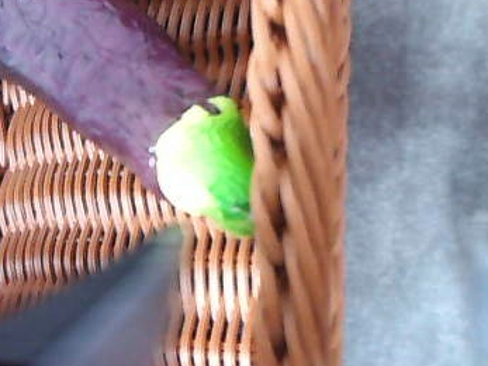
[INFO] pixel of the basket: (298, 61)
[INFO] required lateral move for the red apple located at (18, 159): No red apple in view
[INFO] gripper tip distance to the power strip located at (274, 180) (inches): Not visible
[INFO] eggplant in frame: Yes
